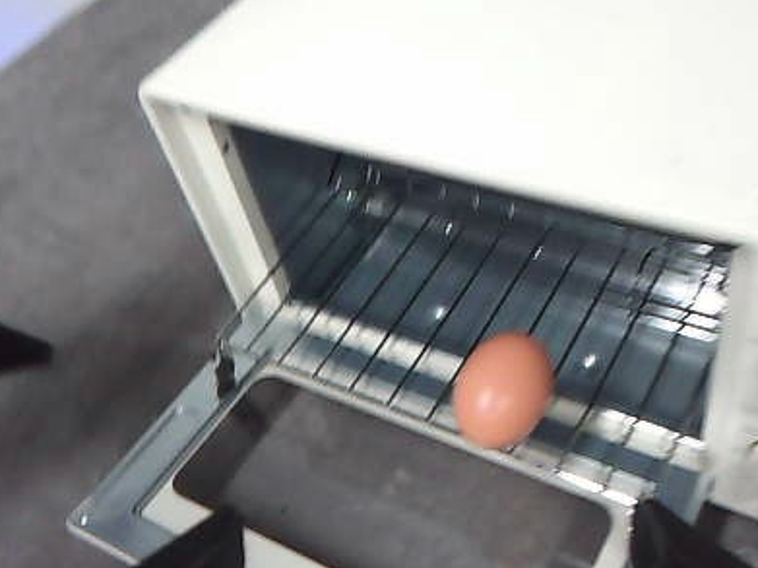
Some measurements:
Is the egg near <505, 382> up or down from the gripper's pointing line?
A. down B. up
A

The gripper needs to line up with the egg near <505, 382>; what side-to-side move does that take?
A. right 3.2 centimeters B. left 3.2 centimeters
A

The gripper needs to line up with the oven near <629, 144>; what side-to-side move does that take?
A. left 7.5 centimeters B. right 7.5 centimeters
B

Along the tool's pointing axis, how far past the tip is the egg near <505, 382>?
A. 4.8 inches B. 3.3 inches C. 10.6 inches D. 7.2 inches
C

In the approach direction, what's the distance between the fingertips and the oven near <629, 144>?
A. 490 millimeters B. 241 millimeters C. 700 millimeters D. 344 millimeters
B

